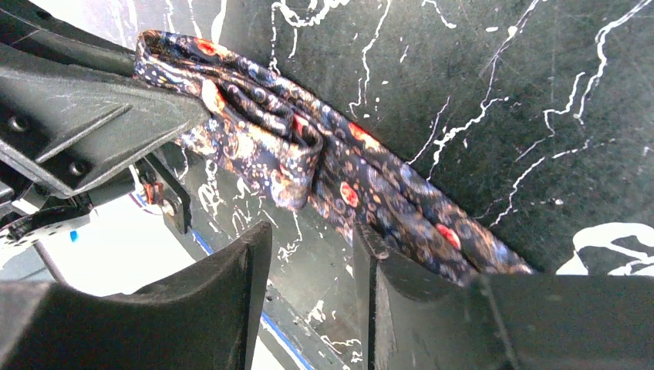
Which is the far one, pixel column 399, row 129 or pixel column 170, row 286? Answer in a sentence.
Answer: My answer is pixel column 399, row 129.
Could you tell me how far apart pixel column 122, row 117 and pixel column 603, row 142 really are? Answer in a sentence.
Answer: I'd say 188 mm.
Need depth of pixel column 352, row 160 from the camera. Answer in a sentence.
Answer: That's 148 mm.
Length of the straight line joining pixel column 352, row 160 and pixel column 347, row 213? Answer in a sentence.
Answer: They're about 27 mm apart.
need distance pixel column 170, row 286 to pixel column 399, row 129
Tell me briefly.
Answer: Close to 94 mm.
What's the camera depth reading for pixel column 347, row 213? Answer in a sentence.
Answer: It's roughly 160 mm from the lens.
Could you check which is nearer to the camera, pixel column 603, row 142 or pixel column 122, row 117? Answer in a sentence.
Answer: Pixel column 603, row 142 is closer.
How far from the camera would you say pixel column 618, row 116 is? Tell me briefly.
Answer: Looks like 84 mm.
